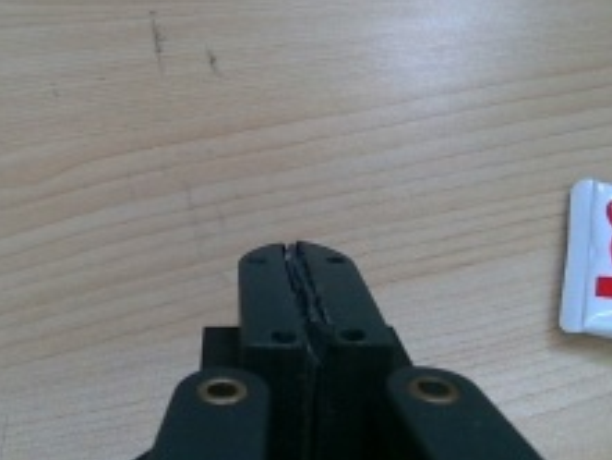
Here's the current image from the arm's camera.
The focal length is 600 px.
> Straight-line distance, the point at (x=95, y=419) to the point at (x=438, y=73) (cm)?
18.6
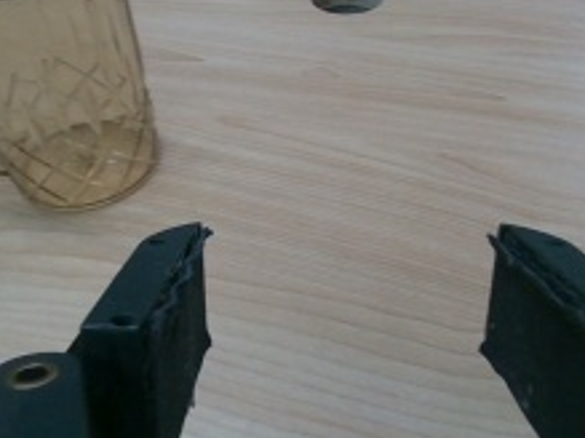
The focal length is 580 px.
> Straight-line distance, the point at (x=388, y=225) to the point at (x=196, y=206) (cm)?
8.5
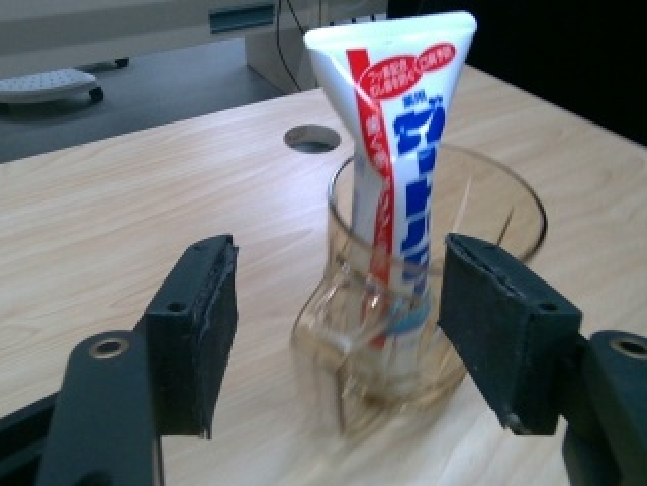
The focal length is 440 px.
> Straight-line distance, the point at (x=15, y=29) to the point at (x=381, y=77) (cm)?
125.9
